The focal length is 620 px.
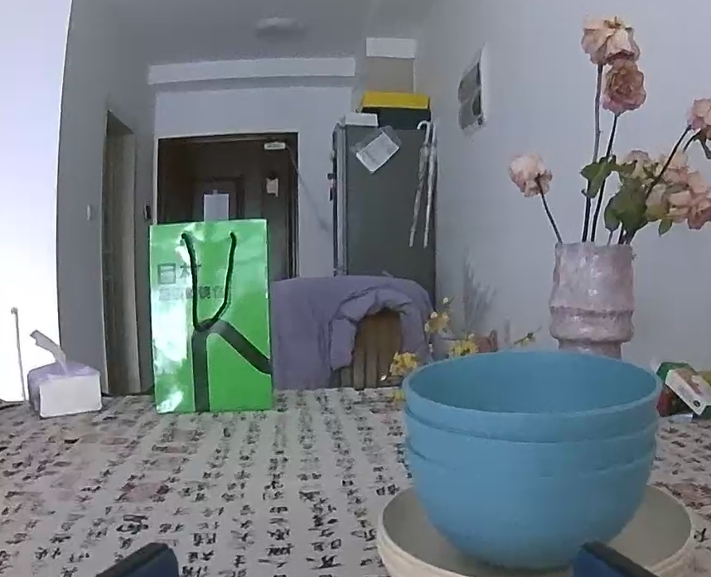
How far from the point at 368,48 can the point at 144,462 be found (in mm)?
4288

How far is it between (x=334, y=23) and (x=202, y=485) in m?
4.350

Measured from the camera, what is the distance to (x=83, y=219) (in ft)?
11.542

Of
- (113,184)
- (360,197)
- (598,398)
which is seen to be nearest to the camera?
(598,398)

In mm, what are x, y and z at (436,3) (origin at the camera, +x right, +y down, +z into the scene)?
(485, -1827, 3622)

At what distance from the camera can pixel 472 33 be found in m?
2.890

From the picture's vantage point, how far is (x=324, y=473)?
2.012 feet

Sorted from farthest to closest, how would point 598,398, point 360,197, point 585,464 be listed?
point 360,197 > point 598,398 > point 585,464

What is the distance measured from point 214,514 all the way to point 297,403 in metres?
0.467

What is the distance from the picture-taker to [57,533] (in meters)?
0.445

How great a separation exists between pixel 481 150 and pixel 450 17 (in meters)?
1.022

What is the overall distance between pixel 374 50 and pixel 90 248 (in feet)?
8.055

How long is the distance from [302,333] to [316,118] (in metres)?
4.202

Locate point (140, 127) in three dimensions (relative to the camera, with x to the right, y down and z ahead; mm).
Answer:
(-1783, -1394, 4882)

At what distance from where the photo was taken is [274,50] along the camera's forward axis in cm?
491.6

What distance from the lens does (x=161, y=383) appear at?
2.976 feet

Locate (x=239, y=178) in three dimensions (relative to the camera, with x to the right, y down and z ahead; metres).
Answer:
(-1.042, -1.019, 5.534)

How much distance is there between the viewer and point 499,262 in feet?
8.546

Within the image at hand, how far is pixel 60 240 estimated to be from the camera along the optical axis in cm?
312.5

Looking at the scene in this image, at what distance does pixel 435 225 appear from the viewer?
3750mm

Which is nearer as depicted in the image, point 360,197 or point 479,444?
point 479,444

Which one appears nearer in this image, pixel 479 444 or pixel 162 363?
pixel 479 444

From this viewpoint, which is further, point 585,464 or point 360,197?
point 360,197
